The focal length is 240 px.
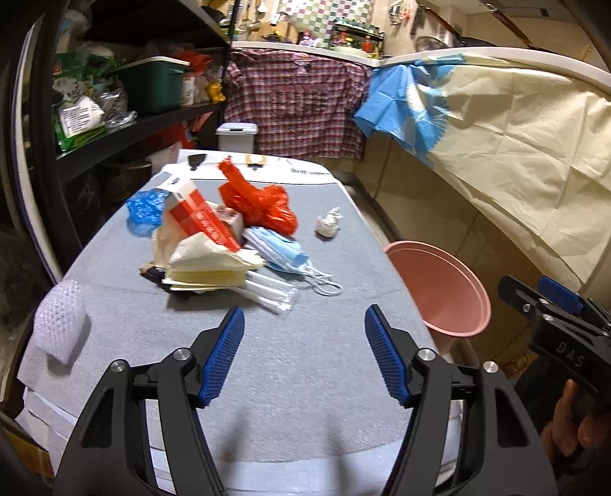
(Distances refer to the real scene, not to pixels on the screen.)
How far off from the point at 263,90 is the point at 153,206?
1.05m

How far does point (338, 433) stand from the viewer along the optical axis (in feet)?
0.47

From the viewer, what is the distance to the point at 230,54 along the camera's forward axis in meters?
0.87

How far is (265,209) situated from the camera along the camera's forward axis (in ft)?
1.05

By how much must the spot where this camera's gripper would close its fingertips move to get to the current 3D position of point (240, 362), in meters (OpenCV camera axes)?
(-0.058, 0.066, 0.055)

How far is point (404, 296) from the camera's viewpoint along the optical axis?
0.27 meters

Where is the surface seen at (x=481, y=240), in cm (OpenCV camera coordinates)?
(43.9, -2.0, 46.9)

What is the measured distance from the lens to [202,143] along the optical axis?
1068 mm

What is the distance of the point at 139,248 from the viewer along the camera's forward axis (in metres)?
0.27

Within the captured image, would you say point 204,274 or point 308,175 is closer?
point 204,274

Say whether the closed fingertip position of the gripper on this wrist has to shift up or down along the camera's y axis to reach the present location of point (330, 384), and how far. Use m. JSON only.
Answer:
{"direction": "down", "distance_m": 0.084}

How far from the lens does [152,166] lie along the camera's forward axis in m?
0.55

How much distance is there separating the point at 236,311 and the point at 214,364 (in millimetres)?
37

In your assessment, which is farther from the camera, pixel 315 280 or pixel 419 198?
pixel 419 198

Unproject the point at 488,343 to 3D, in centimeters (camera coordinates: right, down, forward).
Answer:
(43.9, 22.7, 40.2)

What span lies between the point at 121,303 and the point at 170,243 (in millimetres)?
93

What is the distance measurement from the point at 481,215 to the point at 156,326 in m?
0.67

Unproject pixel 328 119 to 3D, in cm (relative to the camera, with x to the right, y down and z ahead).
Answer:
(12.9, -72.0, 116.9)

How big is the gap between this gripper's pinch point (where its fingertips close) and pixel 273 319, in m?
0.11

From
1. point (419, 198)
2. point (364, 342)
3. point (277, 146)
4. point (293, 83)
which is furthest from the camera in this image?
point (277, 146)

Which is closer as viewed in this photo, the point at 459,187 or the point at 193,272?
the point at 193,272

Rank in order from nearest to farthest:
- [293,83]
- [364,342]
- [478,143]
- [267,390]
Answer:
[267,390]
[364,342]
[478,143]
[293,83]

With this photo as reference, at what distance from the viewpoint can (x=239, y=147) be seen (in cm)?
101.6

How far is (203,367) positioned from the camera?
6.9 centimetres

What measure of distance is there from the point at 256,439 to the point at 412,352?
0.467 feet

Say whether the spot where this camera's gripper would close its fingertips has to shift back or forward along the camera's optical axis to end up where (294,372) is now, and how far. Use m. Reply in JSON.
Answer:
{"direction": "forward", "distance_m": 0.056}

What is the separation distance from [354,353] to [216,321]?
0.14 m
